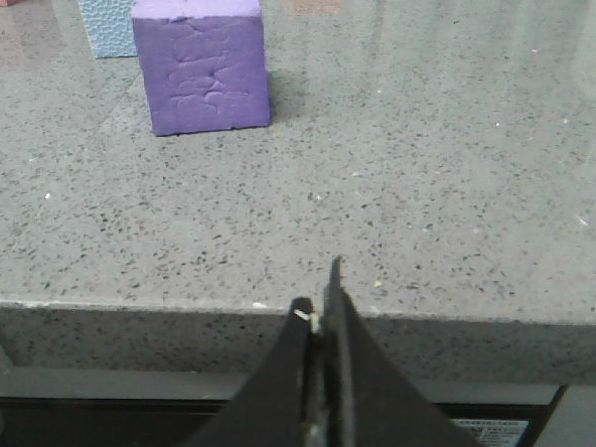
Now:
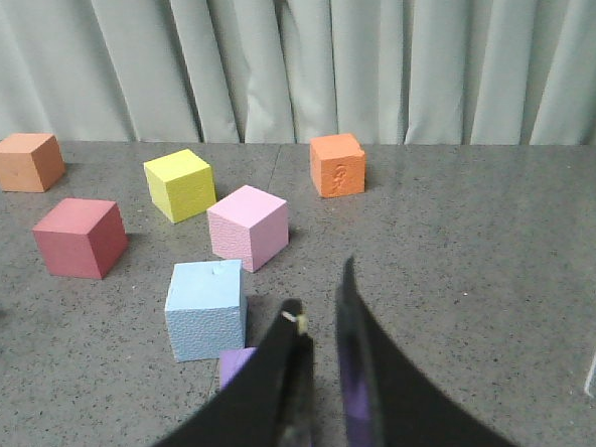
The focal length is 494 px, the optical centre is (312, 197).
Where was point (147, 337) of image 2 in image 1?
[59, 43]
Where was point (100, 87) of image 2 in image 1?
out of view
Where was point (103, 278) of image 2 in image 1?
[10, 5]
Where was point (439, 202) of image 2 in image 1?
out of view
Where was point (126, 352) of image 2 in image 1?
[29, 52]
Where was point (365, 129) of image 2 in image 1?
out of view
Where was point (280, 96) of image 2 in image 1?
out of view
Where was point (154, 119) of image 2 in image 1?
out of view
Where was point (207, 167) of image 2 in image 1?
out of view
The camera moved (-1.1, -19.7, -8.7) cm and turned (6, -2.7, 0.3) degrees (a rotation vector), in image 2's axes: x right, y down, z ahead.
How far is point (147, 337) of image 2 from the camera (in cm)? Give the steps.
Match in image 1: (59, 43)
Lens distortion: small
Without the rotation = (59, 43) rotated by (-6, 2.7, -0.3) degrees = (93, 102)
Shift in y = 102 - 337 = -235 px
Pixels from centre = 102 - 197 = -95 px
Depth = (focal length * move down - pixels from centre * move ahead) / shift = (494 * (-19.7) - (-95) * (-8.7)) / (-235) = (-9731.8 - 826.5) / (-235) = -10558.3 / (-235) = 44.9 cm
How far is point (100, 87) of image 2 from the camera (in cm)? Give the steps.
Match in image 1: out of view, so can't triangulate
Depth ~ 76.5 cm
